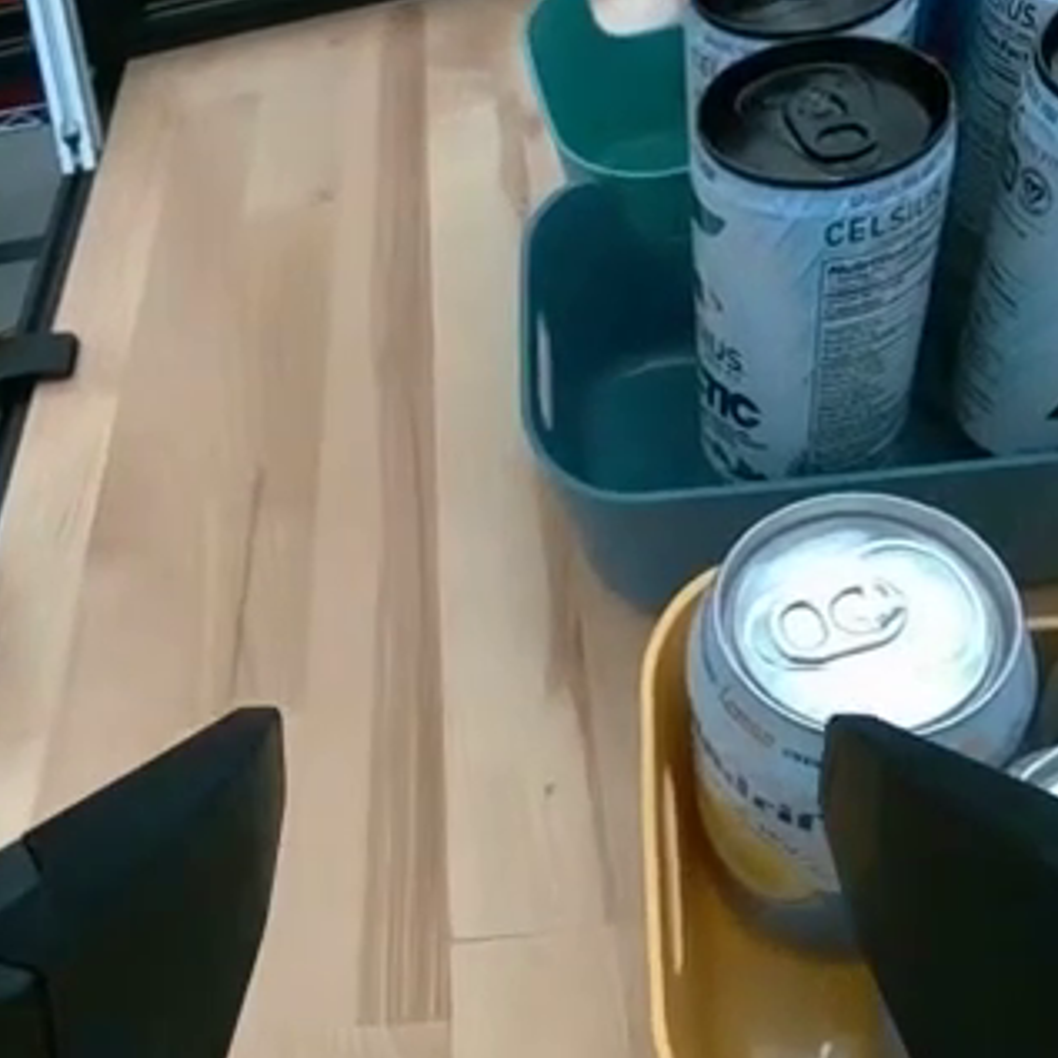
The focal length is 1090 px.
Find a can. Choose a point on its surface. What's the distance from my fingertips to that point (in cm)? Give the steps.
Where the fingertips would meet: pixel (557, 741), depth ~ 10.9 cm
Can: pixel (826, 115), depth ~ 23.7 cm
Ahead = object depth - fingertip depth = 23.7 - 10.9 = 12.8 cm
Right of the fingertips ~ 7.2 cm
Down from the fingertips ~ -11.6 cm
Total distance = sqrt(ahead**2 + right**2 + down**2) = sqrt(12.8**2 + 7.2**2 + (-11.6)**2) = 18.7 cm
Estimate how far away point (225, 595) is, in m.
0.397
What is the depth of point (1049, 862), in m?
0.072
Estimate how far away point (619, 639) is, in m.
0.352
